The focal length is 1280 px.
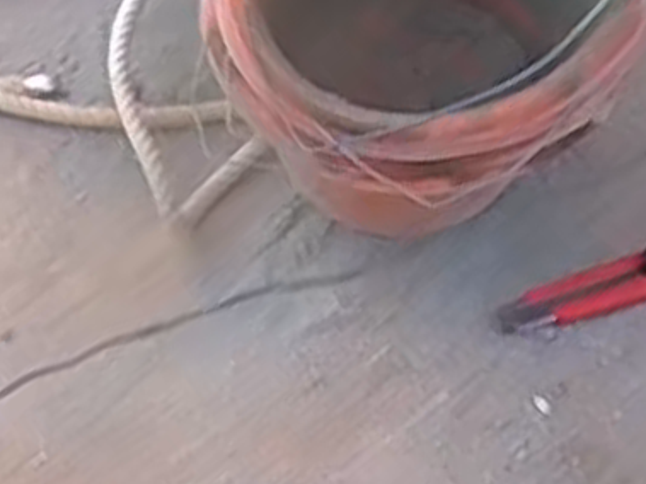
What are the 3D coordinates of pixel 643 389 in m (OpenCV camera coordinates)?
(0.179, 0.082, 0.727)

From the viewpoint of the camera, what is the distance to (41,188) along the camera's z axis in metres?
0.822

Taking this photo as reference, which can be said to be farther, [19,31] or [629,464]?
[19,31]

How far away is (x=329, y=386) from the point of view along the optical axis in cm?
74.9

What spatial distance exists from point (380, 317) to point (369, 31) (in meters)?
0.183

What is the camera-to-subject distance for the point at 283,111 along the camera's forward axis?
60.5cm

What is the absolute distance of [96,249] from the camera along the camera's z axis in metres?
0.807

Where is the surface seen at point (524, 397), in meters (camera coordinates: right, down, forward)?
(0.113, 0.087, 0.730)

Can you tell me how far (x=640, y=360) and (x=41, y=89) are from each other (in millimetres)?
419

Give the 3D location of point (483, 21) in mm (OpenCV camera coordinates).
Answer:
(100, -138, 797)

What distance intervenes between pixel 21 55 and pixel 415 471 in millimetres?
400

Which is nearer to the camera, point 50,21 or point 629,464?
point 629,464

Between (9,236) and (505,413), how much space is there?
32.7cm

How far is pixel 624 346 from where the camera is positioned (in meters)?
0.738

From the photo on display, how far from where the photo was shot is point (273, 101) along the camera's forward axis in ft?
1.984

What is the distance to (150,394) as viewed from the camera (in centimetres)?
76.8

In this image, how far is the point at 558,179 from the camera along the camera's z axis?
0.778m

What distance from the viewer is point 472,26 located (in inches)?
31.44

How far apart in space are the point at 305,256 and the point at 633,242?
19.6cm

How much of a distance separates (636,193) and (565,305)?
3.37 inches
